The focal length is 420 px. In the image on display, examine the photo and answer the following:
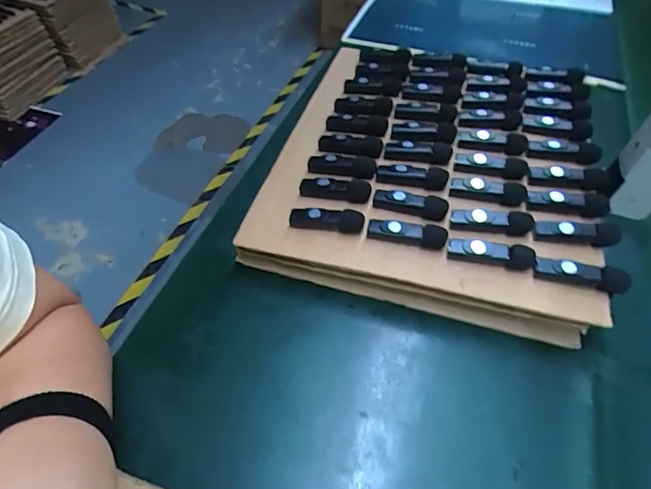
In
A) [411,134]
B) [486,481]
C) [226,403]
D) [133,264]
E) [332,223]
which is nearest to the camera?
[486,481]

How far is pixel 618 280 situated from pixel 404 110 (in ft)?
0.854

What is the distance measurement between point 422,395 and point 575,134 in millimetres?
295

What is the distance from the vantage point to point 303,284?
1.252ft

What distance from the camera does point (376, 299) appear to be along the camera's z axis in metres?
0.366

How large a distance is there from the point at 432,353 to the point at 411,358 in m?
0.018

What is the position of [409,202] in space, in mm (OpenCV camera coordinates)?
(72, -37, 362)

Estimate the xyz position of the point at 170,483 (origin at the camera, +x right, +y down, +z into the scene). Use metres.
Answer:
(-0.103, 0.159, 0.279)

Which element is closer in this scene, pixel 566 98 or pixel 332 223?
pixel 332 223

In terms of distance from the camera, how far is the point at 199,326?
35.3 cm

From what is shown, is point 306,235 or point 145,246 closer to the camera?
point 306,235

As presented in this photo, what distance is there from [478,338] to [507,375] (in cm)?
3.4

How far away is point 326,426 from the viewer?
0.304m

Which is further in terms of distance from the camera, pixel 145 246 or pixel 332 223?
pixel 145 246

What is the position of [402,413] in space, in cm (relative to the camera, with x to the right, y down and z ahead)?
(5.7, 12.4, 30.8)

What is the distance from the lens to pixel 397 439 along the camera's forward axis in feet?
0.969

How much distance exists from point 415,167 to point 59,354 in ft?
1.050

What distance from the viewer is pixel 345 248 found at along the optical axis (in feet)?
1.156

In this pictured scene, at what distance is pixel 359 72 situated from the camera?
0.515m

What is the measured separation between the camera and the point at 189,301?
0.367 meters

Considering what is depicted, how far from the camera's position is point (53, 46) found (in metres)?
1.784

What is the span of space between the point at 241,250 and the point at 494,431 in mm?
249

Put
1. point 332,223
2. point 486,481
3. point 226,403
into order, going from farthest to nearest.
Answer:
point 332,223 > point 226,403 > point 486,481
